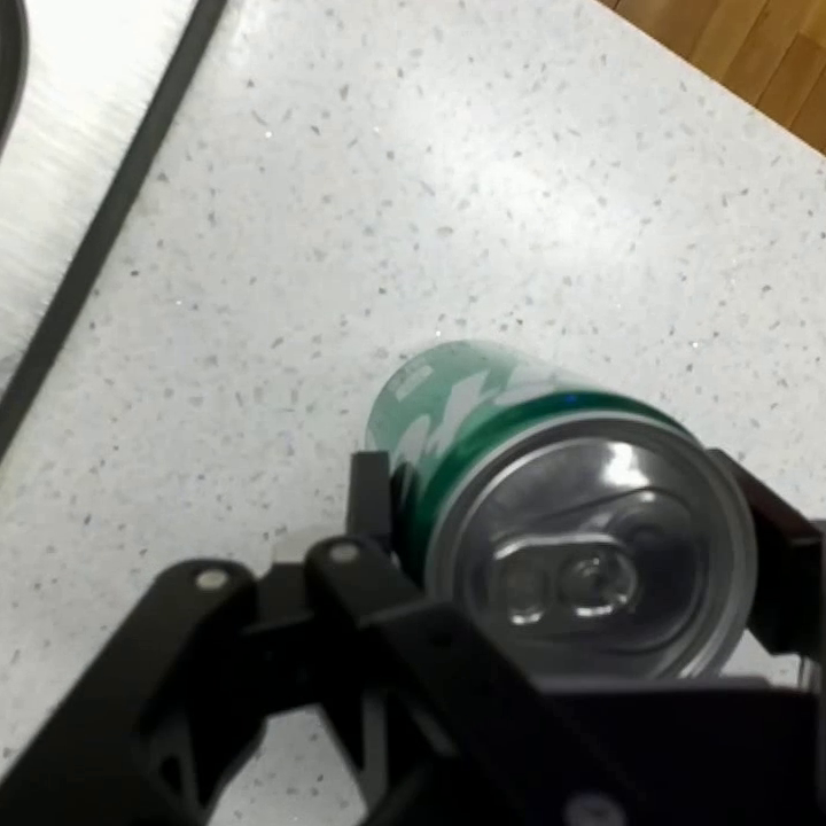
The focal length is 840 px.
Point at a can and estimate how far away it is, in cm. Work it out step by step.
Location: (575, 520)
Endpoints: (391, 460), (750, 605)
Apparent size = √((750 - 391)² + (605 - 460)²) = 387 px
Physical size ≈ 6.9 cm
Depth = focal length · physical size / apparent size = 840 · 6.9 / 387 = 15.0 cm
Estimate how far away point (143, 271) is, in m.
0.217
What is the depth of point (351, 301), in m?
0.225
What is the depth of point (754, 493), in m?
0.151
